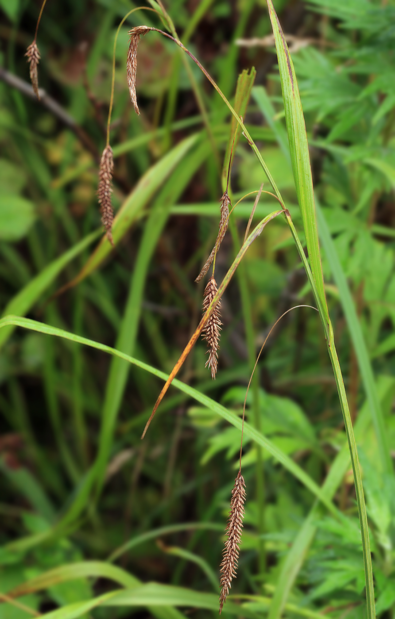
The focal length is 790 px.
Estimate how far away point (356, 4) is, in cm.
36.2
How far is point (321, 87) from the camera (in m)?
0.373
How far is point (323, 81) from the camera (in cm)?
37.5
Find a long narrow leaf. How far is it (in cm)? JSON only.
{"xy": [356, 340], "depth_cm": 34.2}
